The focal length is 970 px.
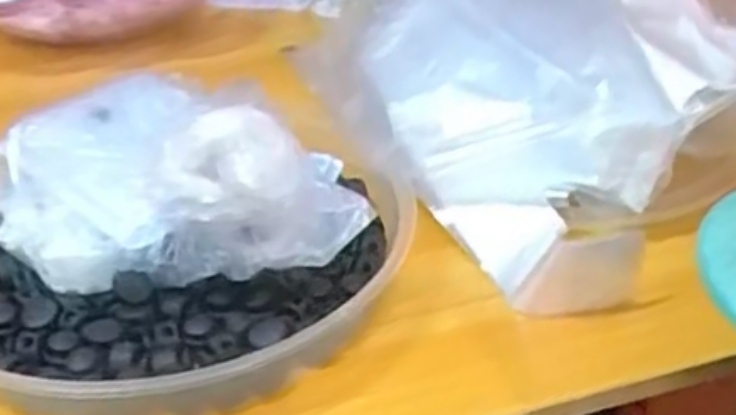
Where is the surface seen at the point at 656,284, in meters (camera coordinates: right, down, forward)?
(0.136, 0.036, 0.455)

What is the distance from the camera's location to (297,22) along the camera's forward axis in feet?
2.42

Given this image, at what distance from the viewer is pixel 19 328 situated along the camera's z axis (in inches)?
16.95

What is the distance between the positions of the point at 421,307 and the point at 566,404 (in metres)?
0.08

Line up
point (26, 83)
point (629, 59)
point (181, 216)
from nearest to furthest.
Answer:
point (181, 216) → point (629, 59) → point (26, 83)

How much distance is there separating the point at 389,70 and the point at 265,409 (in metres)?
0.26

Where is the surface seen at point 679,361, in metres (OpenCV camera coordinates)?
(0.135, 0.066, 0.419)

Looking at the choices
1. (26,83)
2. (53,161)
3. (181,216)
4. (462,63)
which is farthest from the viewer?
(26,83)

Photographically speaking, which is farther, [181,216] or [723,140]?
[723,140]

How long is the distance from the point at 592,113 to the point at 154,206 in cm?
23.5

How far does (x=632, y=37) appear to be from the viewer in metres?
0.52

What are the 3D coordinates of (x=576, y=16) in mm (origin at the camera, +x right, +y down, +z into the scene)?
(118, -108, 544)

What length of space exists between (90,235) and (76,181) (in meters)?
0.03

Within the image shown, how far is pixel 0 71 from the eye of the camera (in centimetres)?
70.8

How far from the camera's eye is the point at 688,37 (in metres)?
0.51

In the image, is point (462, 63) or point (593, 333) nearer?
point (593, 333)

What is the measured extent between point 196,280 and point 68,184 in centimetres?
7.9

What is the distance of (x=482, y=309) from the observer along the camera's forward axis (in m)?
0.45

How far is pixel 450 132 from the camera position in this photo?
1.721 ft

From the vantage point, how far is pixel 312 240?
0.43 metres

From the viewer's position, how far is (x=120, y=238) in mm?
430

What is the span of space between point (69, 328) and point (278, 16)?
0.40m

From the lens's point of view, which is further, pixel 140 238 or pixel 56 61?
pixel 56 61
